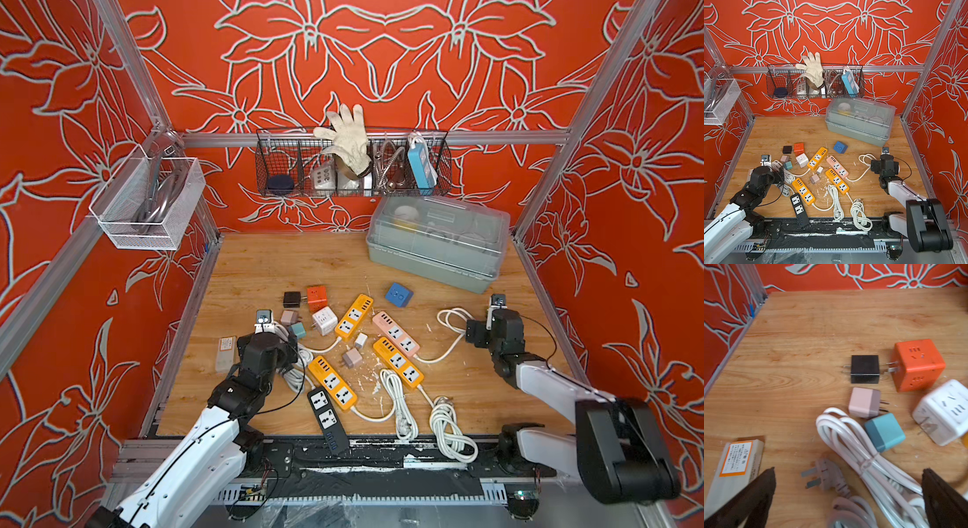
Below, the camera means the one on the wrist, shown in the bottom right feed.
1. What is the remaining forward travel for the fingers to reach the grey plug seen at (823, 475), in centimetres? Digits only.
5.1
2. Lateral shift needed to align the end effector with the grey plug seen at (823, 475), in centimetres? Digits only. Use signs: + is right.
-2.7
